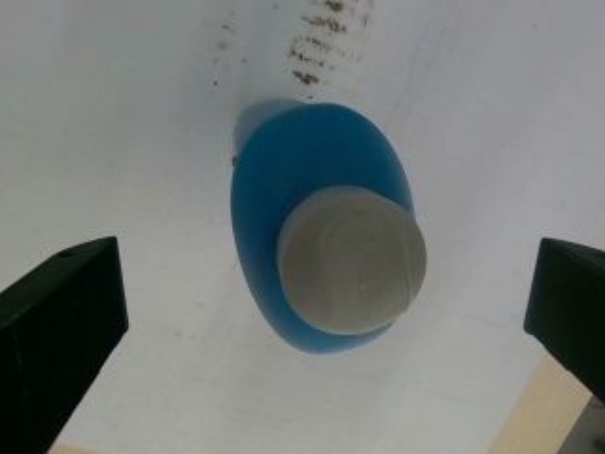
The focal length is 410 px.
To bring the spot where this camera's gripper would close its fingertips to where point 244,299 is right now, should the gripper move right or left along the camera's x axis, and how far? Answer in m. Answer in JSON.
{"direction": "left", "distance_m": 0.045}

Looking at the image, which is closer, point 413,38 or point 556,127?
point 413,38

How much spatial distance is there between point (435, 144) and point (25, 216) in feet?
0.888

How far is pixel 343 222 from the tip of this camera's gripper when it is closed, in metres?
0.035

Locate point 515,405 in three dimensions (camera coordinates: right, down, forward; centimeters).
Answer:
(18.1, 15.3, 35.6)

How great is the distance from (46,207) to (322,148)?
22.2 centimetres

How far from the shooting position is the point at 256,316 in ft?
0.962

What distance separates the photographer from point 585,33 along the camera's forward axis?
0.277m

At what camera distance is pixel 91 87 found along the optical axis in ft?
0.777

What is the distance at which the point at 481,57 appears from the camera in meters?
0.270

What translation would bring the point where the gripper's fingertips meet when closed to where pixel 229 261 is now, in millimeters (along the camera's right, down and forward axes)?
(-54, 15, 167)

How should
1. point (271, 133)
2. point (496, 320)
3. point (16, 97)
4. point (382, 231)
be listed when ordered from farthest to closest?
point (496, 320) → point (16, 97) → point (271, 133) → point (382, 231)

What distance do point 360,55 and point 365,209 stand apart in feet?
0.676

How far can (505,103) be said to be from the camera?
0.281 meters

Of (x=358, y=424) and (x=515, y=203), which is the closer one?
(x=515, y=203)

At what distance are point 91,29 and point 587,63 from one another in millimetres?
317

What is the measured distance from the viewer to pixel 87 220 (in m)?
0.257

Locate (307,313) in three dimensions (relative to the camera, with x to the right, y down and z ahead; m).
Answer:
(0.001, 0.018, 0.085)

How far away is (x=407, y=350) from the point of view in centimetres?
32.2

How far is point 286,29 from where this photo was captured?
0.246m

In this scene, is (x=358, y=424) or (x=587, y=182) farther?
(x=358, y=424)

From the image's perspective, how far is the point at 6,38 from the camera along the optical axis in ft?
0.732

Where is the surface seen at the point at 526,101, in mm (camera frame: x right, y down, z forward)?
(151, -85, 283)

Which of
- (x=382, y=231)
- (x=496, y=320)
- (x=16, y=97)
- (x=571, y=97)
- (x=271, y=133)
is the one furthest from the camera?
(x=496, y=320)

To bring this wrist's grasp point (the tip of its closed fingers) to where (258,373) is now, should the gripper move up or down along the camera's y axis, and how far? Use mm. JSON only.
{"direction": "down", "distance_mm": 101}

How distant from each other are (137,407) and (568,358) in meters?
0.295

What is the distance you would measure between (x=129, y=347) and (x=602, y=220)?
361 millimetres
